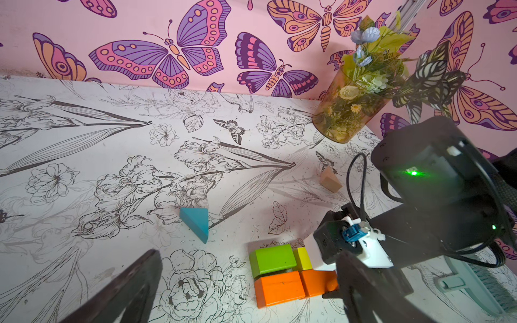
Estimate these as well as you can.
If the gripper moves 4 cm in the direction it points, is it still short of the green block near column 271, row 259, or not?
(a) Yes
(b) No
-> a
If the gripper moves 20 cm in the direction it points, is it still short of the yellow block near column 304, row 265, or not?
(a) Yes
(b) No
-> b
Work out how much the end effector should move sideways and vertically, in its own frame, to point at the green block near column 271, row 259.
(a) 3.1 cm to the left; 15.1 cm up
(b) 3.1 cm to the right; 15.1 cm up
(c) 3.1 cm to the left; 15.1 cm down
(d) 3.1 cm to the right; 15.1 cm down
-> d
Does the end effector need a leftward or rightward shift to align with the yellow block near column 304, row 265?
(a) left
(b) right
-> b
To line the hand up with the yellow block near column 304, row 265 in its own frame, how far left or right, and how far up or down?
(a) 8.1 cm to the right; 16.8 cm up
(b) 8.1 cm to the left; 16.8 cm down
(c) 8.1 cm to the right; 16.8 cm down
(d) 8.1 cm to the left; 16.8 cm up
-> c
